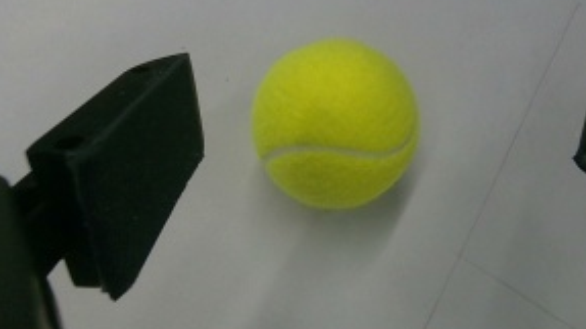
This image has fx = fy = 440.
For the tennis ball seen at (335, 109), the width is 6 centimeters.
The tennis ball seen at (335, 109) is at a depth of 15 centimeters.
